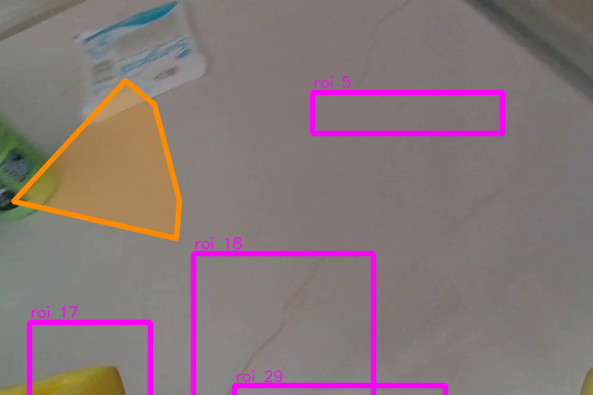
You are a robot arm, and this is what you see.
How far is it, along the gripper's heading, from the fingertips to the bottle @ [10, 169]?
around 19.2 centimeters
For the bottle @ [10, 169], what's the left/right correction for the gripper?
left: 20.7 centimeters
